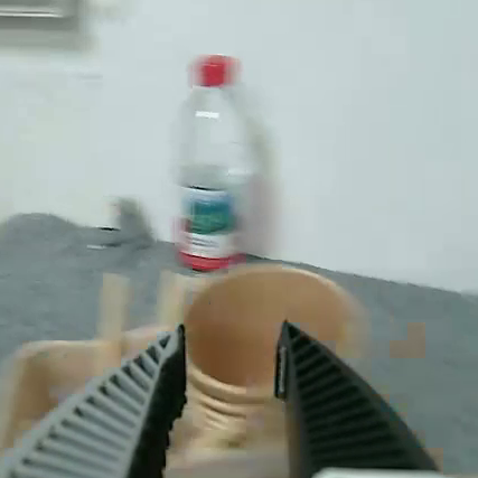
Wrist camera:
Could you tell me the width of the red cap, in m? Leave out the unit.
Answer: 0.03
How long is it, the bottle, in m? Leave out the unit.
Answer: 0.19
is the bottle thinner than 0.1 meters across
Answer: Yep.
